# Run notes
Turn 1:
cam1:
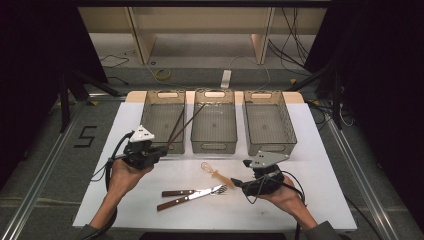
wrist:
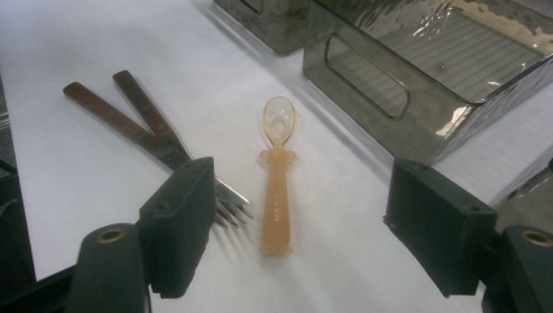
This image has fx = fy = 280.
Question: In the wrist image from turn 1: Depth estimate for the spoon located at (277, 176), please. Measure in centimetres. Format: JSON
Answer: {"value_cm": 20.1}

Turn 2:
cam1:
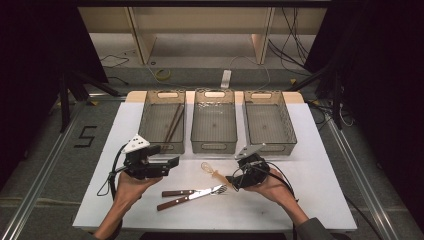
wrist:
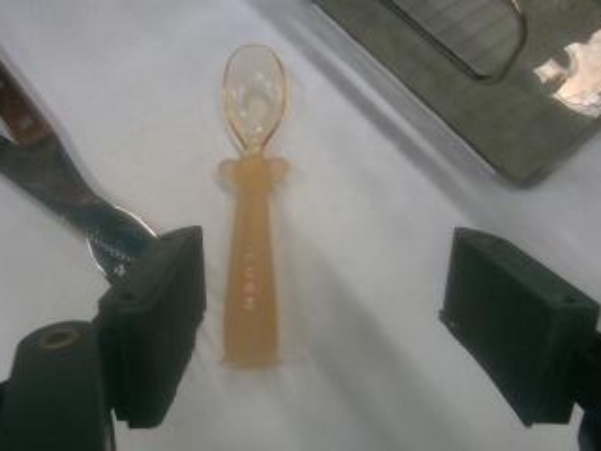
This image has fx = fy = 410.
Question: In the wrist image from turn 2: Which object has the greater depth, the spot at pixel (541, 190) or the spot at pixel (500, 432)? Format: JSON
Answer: {"value": "spot at pixel (541, 190)"}

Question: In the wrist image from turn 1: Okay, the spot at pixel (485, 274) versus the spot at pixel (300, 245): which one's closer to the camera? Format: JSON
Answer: {"value": "spot at pixel (485, 274)"}

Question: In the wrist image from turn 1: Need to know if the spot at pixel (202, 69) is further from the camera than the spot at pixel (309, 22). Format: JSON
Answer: {"value": true}

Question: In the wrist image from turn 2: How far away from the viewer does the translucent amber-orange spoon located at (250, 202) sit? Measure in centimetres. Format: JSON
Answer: {"value_cm": 15.3}

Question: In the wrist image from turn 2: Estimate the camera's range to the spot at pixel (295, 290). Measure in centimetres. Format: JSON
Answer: {"value_cm": 15.0}

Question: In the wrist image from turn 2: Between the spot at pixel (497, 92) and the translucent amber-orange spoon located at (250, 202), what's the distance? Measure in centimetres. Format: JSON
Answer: {"value_cm": 9.5}

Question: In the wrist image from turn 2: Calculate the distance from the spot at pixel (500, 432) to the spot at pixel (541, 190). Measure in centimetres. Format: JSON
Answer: {"value_cm": 9.3}

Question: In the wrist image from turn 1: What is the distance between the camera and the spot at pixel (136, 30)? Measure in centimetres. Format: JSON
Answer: {"value_cm": 32.3}

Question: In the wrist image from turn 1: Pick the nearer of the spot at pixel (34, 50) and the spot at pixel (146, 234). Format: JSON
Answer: {"value": "spot at pixel (146, 234)"}

